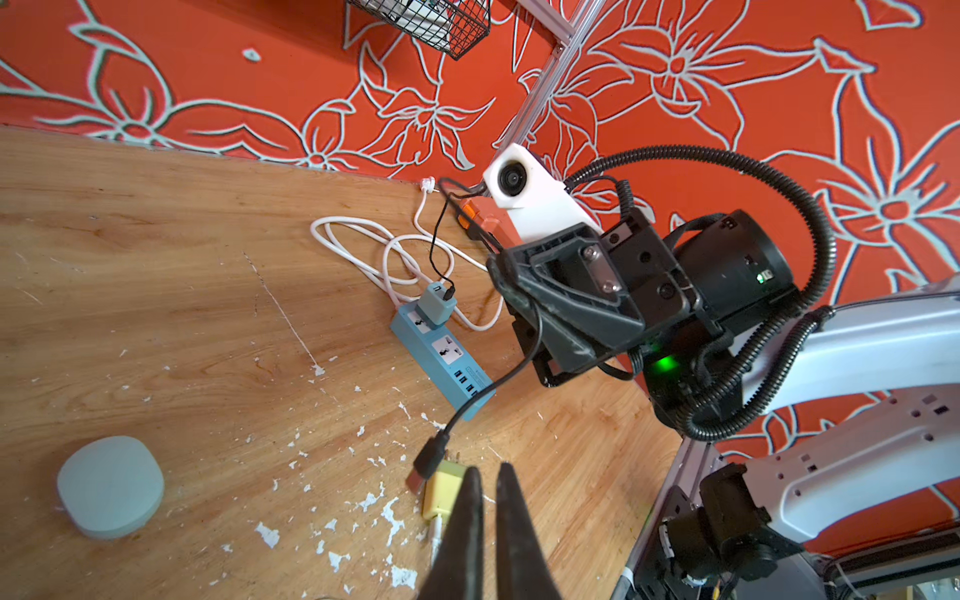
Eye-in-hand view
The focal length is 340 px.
The real-world length of the blue power strip comes to approximately one hundred forty-one millimetres.
The width of the blue power strip is fifty-five millimetres.
